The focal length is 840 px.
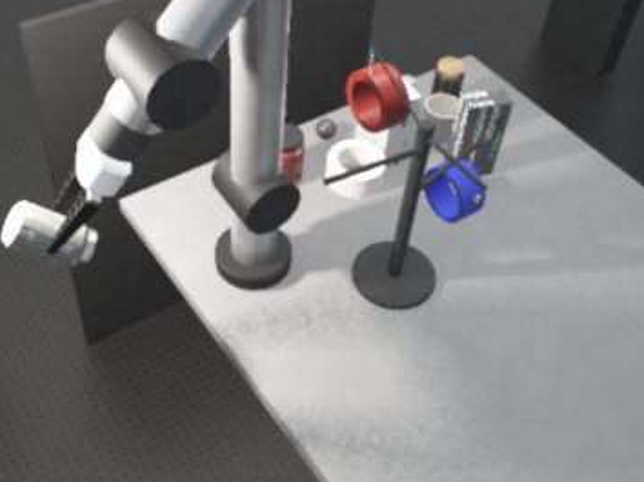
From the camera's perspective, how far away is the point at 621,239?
5.124 ft

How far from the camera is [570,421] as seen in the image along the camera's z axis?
1.301 meters

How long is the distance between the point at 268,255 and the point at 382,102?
32.6 cm

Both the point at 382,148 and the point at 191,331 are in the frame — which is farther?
the point at 191,331

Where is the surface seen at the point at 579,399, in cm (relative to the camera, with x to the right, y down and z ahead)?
(40.2, 24.6, 132.7)

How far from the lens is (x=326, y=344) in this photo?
135.6 cm

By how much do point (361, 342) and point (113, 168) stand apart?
0.534 m

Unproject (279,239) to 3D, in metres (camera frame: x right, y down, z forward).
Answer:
(-0.074, -0.003, 1.449)

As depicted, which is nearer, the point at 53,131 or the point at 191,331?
the point at 53,131

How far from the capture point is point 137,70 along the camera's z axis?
94.8cm

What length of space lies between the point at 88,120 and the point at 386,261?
78.7 centimetres

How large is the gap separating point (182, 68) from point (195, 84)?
0.033 m

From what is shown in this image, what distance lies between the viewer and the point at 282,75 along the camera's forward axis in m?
1.128

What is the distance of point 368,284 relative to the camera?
4.677 feet

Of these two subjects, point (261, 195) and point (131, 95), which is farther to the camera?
point (261, 195)

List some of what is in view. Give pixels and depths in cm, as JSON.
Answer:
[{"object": "jar", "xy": [448, 77], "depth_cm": 167.6}]

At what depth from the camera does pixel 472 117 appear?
1509mm

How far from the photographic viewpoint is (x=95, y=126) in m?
1.017
